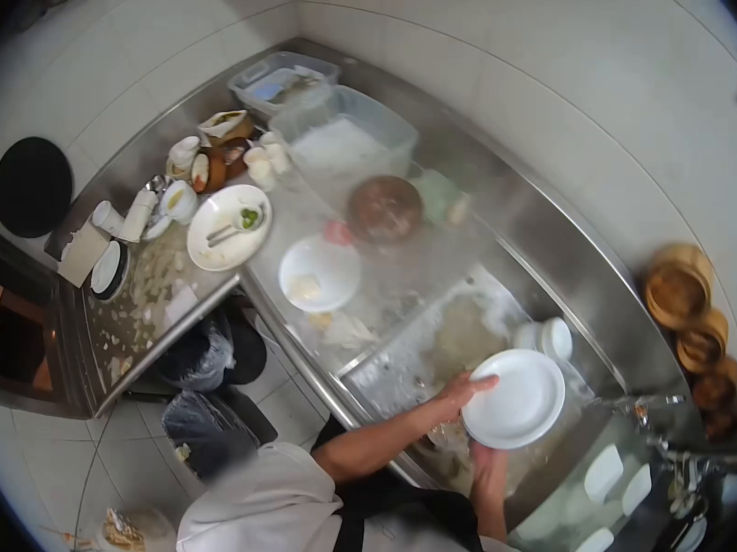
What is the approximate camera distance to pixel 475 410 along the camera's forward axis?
0.443 m

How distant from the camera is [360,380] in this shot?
0.684 meters

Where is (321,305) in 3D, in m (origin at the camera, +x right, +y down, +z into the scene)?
(-0.104, 0.065, 0.622)

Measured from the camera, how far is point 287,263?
66.4cm

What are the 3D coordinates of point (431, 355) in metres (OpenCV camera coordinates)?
(0.166, 0.211, 0.721)

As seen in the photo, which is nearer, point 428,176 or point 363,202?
point 363,202

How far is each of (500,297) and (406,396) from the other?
1.251 ft

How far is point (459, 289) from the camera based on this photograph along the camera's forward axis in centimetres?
76.4

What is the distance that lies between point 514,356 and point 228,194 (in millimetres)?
836

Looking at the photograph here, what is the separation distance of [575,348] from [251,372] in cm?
140.5

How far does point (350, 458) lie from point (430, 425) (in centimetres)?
14.9

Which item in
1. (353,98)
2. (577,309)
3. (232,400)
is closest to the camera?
(577,309)

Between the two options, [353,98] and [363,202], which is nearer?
[363,202]

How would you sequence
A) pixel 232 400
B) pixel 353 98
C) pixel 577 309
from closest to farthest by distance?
pixel 577 309, pixel 353 98, pixel 232 400

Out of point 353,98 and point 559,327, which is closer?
point 559,327

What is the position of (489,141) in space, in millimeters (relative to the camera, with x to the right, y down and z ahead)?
(252, -281, 508)

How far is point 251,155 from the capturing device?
729 millimetres

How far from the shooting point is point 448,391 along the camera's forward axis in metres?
0.467

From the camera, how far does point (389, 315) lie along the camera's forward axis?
0.616 metres

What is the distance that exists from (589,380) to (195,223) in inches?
49.82

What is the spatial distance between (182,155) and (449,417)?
40.58 inches

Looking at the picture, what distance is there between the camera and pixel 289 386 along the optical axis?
124.4cm

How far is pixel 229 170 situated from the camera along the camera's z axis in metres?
0.740
